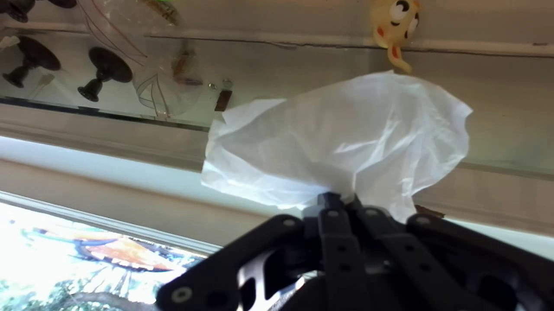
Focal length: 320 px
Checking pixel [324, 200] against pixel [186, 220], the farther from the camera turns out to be pixel [186, 220].
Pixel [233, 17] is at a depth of 52 cm.
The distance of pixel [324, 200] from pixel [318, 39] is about 43 cm.
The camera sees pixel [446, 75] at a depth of 50 cm.
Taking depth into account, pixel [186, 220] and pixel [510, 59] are 50 cm apart.
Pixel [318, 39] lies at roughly 52 cm from the camera.
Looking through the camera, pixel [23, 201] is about 49 cm away.
